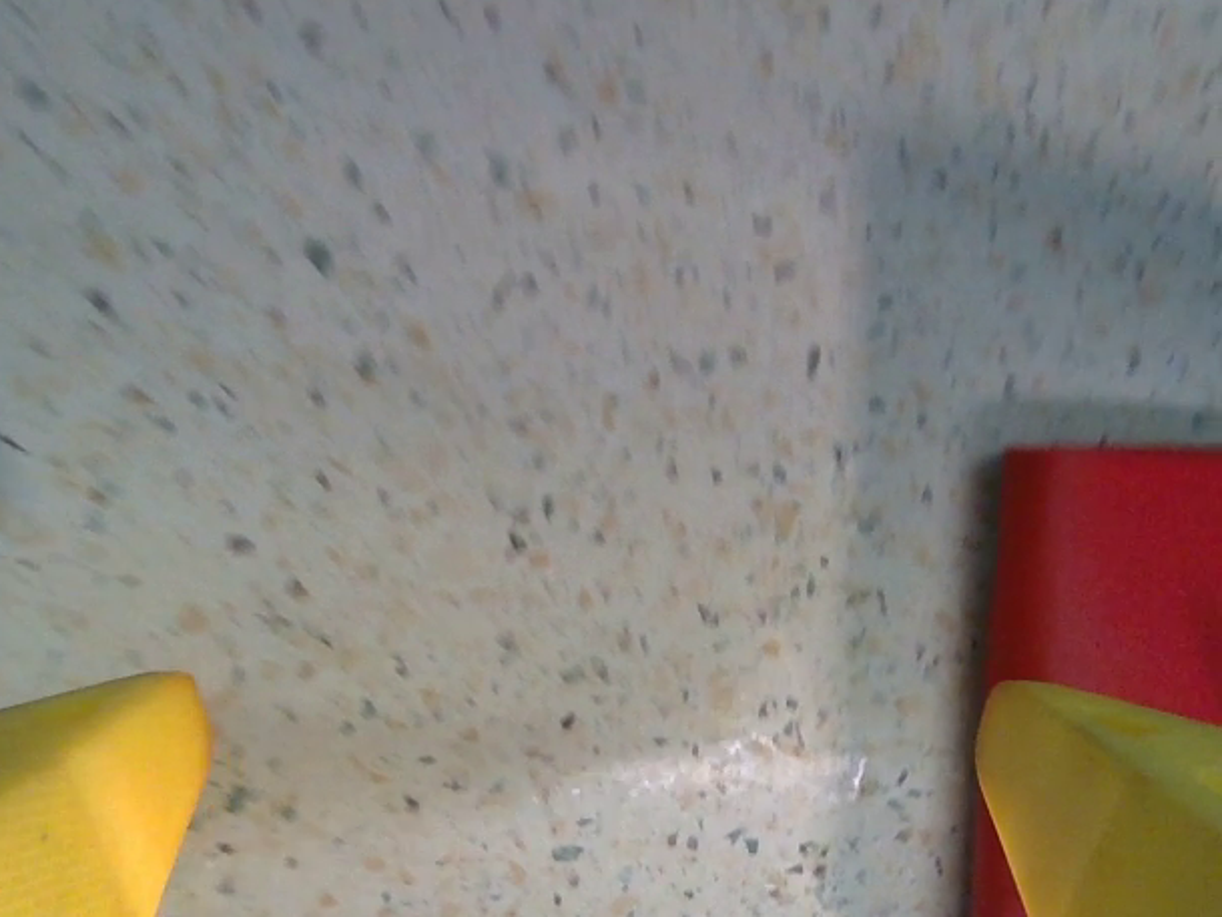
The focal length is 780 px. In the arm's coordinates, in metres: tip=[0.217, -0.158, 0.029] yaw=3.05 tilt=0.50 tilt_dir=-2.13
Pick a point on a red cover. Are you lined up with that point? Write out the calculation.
Red cover: pixel (1108, 580)
Where the gripper would land: (556, 665)
Gap right in the picture: about 0.081 m
Gap up in the picture: about 0.011 m
Picture right, in the arm's axes = (cos(yaw), sin(yaw)) = (cos(3.05), sin(3.05)) = (-0.996, 0.091)
Picture up, in the arm's axes = (-sin(yaw), cos(yaw)) = (-0.091, -0.996)
Move = gap right * picture right + gap up * picture up = 0.081 * (-0.996, 0.091) + 0.011 * (-0.091, -0.996) = (-0.082, -0.004) m
Goal = tip + move = (0.217, -0.158) + (-0.082, -0.004) = (0.135, -0.162) m
Length of the move = sqrt((-0.082)^2 + (-0.004)^2) = 0.082 m
Lined up (within 0.02 m)? 0.082 >= 0.02, so no
